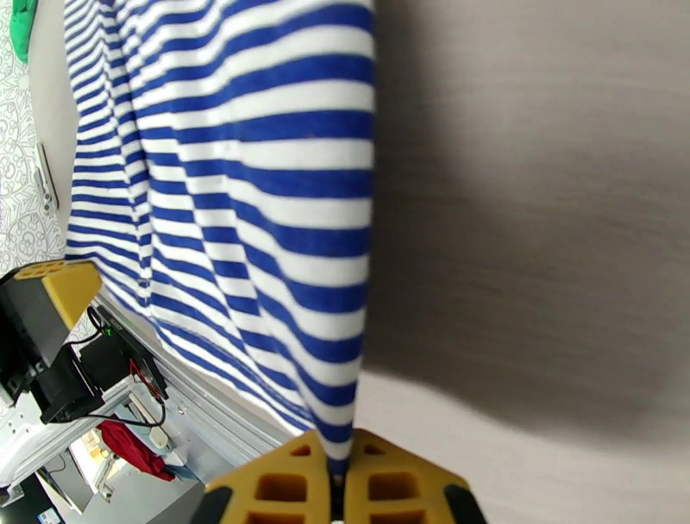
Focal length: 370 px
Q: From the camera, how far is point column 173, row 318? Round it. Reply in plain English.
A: Point column 173, row 318 appears at a camera distance of 15 cm.
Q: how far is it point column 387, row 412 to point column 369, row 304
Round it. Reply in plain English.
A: Straight-line distance, point column 387, row 412 to point column 369, row 304: 4 cm.
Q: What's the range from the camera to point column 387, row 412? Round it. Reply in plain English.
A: The z-distance from the camera to point column 387, row 412 is 12 cm.
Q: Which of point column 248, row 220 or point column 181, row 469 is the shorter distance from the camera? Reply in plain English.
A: Between point column 248, row 220 and point column 181, row 469, the one more in the foreground is point column 248, row 220.
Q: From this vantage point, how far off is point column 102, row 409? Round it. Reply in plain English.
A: Point column 102, row 409 lies at roughly 60 cm from the camera.
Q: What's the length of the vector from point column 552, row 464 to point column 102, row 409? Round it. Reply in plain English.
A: The distance of point column 552, row 464 from point column 102, row 409 is about 82 cm.
